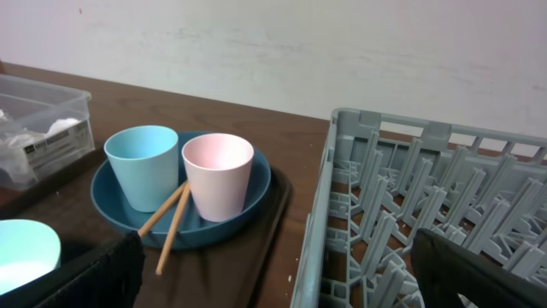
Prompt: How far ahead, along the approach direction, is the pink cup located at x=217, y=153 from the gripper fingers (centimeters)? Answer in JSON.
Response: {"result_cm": 22.4}

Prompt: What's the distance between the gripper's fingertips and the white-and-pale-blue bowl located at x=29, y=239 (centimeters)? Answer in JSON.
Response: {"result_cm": 26.2}

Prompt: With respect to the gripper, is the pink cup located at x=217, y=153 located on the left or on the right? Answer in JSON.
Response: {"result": "left"}

